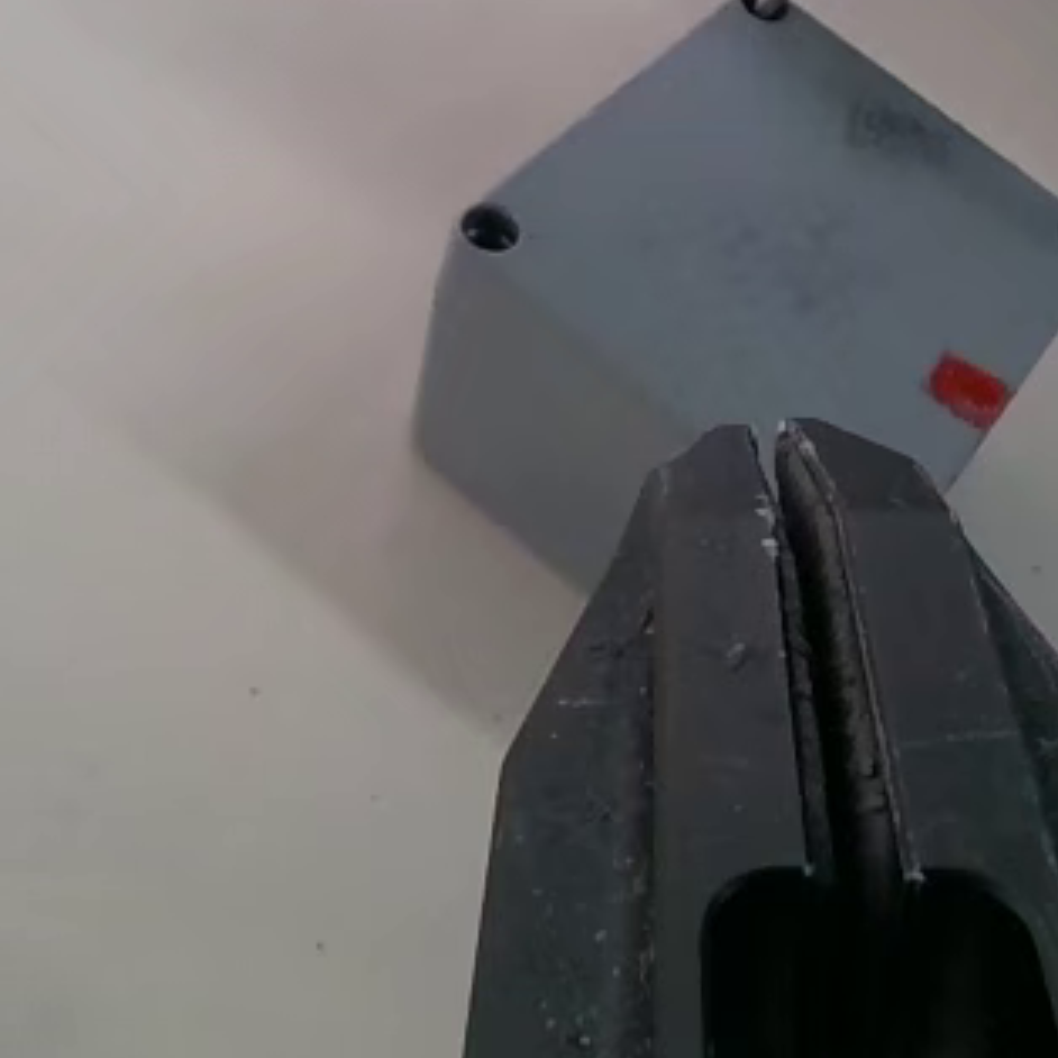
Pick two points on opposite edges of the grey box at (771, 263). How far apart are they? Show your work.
Actual span ≈ 9.3 cm
Opposite edges: (548, 561), (904, 87)
Apparent span = √((904 - 548)² + (561 - 87)²) = 593 px
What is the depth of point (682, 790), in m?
0.061
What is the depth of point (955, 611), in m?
0.070
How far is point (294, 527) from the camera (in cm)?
20.4
